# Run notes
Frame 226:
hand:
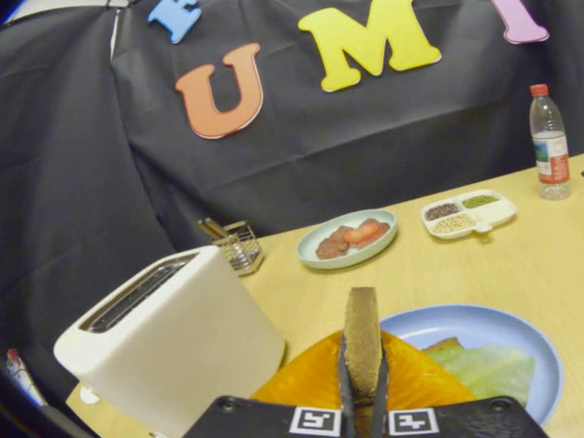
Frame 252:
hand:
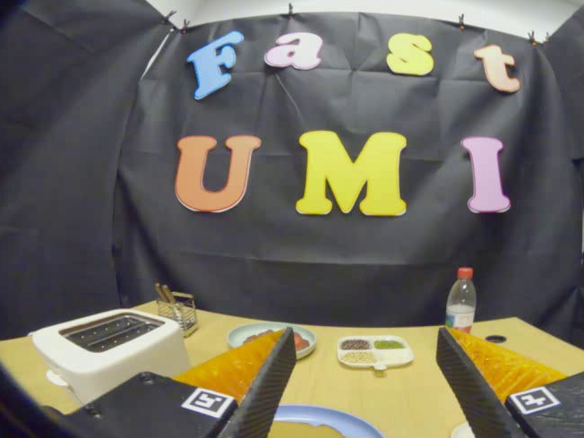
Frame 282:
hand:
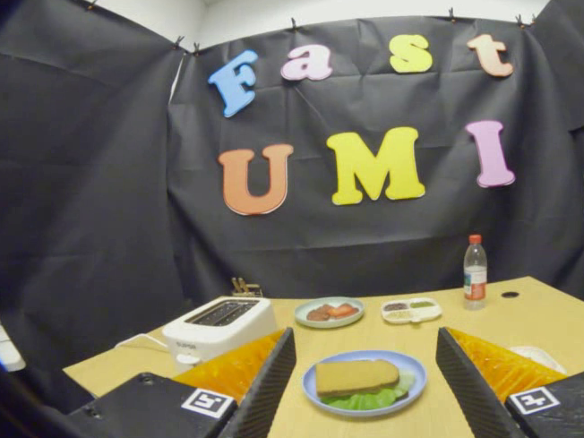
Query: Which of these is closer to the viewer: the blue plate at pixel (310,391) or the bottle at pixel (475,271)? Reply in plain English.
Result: The blue plate, I think.
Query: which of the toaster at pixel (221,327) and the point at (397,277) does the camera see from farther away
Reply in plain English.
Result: The point at (397,277) is more distant.
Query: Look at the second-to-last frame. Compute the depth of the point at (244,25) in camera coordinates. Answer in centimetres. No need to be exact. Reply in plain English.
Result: The camera is 101 cm from the point at (244,25).
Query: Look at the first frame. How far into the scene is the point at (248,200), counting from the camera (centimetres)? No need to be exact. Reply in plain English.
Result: Its depth is about 91 cm.
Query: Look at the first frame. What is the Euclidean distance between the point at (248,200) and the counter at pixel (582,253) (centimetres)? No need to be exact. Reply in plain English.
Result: approx 85 cm
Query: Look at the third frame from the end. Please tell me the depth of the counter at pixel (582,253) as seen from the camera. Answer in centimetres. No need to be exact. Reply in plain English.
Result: Around 22 cm.
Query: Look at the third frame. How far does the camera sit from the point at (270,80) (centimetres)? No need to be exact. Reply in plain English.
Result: The point at (270,80) sits about 114 cm away.
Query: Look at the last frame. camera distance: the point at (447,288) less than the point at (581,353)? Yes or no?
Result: no
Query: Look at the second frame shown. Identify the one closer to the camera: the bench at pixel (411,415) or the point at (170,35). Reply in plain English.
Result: That would be the bench at pixel (411,415).
